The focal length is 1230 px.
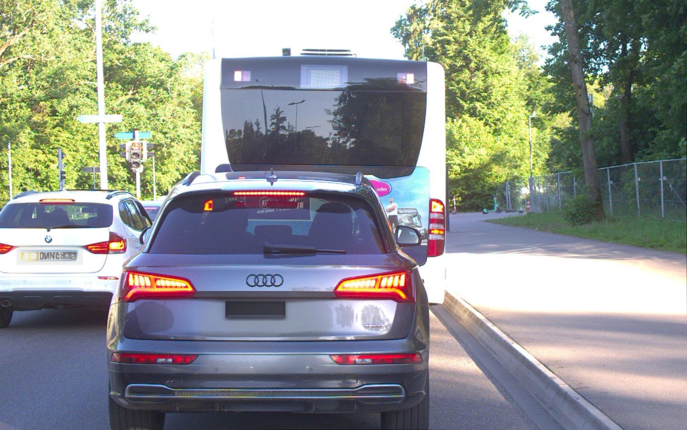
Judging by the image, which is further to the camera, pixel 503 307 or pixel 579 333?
pixel 503 307

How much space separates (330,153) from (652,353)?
389 centimetres

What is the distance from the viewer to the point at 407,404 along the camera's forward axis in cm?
660

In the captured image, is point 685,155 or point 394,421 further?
point 685,155

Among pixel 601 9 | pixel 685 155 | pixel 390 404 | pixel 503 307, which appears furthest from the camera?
pixel 601 9

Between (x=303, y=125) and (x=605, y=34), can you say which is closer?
(x=303, y=125)

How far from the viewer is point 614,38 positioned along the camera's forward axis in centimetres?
4775

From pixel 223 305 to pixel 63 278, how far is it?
22.5 ft

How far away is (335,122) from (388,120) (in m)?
0.52

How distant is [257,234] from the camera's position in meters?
6.72

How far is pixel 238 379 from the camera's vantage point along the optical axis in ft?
21.2

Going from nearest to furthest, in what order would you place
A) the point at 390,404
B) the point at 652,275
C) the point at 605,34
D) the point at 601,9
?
the point at 390,404
the point at 652,275
the point at 601,9
the point at 605,34

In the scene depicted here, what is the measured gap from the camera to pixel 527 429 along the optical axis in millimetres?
8042

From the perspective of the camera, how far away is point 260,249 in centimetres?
664

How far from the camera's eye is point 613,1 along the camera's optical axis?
43982 millimetres

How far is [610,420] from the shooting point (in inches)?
290

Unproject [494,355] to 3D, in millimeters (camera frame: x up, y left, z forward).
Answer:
(-1360, -1450, 11600)

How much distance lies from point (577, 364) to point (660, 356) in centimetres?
76

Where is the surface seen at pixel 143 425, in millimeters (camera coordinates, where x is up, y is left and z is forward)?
(-1222, 1135, 7045)

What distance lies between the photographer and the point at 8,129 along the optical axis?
223 ft

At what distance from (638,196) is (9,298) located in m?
40.0

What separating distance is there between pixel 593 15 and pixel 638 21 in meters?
2.97

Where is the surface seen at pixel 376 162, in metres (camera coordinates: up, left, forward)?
(0.48, -0.35, 12.33)
